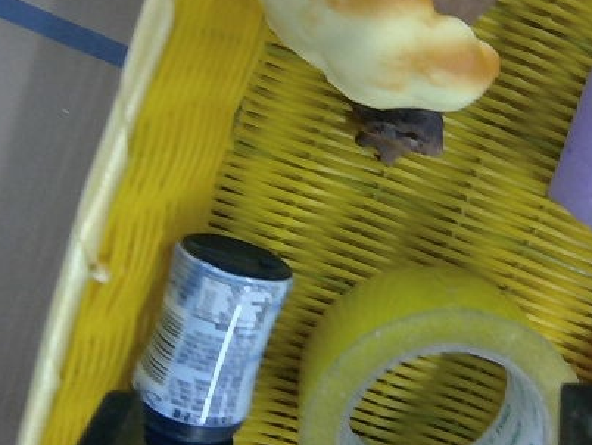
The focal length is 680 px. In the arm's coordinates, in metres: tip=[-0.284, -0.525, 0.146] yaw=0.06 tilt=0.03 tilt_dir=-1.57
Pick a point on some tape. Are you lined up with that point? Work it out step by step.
Tape: pixel (405, 316)
Going straight down, the gripper lands at: (325, 249)
Gap right in the image ≈ 0.028 m
Gap up in the image ≈ -0.013 m
Image right, in the arm's axes = (cos(yaw), sin(yaw)) = (cos(0.06), sin(0.06)) = (0.998, 0.060)
Image up, in the arm's axes = (-sin(yaw), cos(yaw)) = (-0.060, 0.998)
Move = gap right × image right + gap up × image up = 0.028 × (0.998, 0.060) + (-0.013) × (-0.060, 0.998) = (0.029, -0.011) m
Target = tip + move = (-0.284, -0.525) + (0.029, -0.011) = (-0.255, -0.536) m
Distance to move = √(0.029² + (-0.011)²) = 0.031 m
Lined up (within 0.02 m)? 0.031 ≥ 0.02, so no
